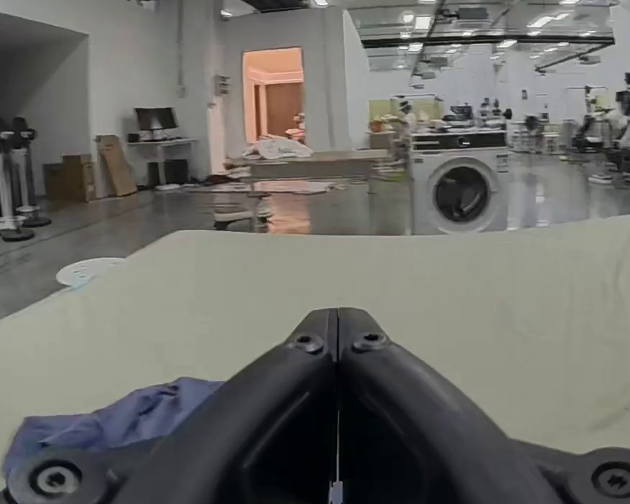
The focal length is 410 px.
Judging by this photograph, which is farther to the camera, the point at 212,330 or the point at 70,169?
the point at 70,169

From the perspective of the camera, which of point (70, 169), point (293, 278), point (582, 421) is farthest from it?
point (70, 169)

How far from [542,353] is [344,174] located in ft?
6.216

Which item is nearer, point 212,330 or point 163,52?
point 212,330

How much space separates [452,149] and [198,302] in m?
1.859

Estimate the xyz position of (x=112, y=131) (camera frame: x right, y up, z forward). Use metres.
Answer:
(-3.035, 1.625, 5.381)

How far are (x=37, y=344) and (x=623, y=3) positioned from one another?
8.495m

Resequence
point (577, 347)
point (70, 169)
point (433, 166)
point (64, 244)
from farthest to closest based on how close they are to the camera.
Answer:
point (70, 169), point (64, 244), point (433, 166), point (577, 347)

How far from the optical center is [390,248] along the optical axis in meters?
1.153

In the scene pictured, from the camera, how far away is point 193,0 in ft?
19.716

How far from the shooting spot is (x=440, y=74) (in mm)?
7493

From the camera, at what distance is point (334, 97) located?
6.845 meters

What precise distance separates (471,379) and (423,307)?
24.9cm

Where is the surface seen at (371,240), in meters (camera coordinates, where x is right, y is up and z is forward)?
(0.170, 0.031, 1.235)

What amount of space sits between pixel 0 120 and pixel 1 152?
30.2 cm

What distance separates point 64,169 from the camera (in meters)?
4.938

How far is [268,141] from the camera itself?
247.3 centimetres

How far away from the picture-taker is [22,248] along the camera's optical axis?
9.967ft

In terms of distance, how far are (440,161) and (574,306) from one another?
1716mm

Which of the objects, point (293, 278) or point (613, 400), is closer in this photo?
point (613, 400)

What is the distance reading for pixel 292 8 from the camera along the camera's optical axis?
6.388 meters

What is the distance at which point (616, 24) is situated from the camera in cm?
525.4

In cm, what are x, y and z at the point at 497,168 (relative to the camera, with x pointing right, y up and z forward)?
(108.4, 45.4, 222.1)
